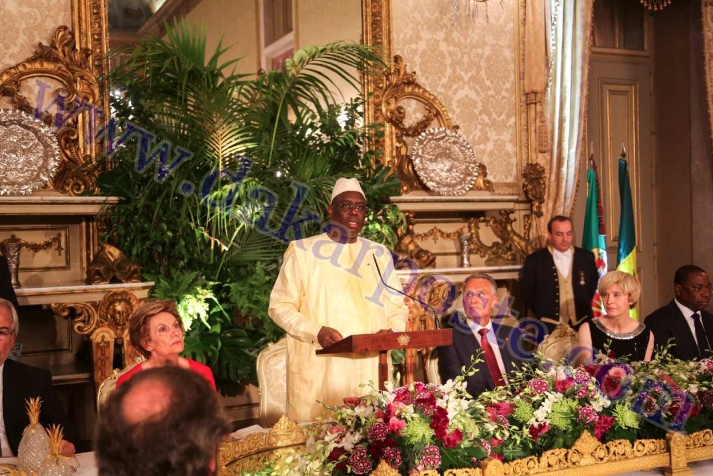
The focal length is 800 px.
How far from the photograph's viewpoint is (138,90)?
17.3 ft

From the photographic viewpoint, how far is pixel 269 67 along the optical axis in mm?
6148

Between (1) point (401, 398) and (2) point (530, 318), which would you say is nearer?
(1) point (401, 398)

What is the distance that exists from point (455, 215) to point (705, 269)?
2677 millimetres

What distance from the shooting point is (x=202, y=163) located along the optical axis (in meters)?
5.20

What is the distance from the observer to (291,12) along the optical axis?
625 centimetres

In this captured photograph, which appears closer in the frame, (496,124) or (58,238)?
(58,238)

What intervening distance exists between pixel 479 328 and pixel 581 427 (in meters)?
1.37

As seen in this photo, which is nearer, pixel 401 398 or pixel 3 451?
pixel 401 398

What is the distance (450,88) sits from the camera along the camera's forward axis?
22.3 ft

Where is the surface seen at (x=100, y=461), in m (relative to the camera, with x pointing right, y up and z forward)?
(-0.36, -0.32, 1.13)

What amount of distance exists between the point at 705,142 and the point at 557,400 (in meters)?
5.95

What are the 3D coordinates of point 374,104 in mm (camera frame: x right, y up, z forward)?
(142, 1071, 6401)

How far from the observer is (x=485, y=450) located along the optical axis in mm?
2268

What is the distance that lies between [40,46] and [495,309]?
3655 millimetres

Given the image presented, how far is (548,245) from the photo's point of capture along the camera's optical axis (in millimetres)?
6795

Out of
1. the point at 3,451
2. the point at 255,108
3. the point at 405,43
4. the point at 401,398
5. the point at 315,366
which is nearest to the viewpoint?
the point at 401,398

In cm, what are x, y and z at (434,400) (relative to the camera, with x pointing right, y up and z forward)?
(22, -46, 227)

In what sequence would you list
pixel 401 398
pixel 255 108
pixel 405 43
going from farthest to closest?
pixel 405 43 → pixel 255 108 → pixel 401 398

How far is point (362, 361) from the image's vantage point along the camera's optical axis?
11.3 ft

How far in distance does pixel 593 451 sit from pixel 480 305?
4.83 ft

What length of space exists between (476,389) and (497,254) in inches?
120

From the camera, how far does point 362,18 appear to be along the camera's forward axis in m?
6.42
